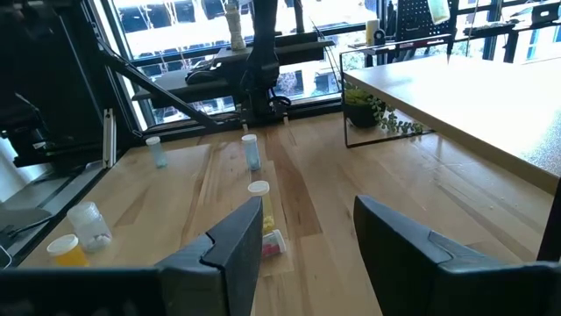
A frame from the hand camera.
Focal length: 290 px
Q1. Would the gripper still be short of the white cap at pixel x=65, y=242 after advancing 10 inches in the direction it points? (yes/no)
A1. no

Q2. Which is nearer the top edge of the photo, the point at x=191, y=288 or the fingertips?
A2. the fingertips

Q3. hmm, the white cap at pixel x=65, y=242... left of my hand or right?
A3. left

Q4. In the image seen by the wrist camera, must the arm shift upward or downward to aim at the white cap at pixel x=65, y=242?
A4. down

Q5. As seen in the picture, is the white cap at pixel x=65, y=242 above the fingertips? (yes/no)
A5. no

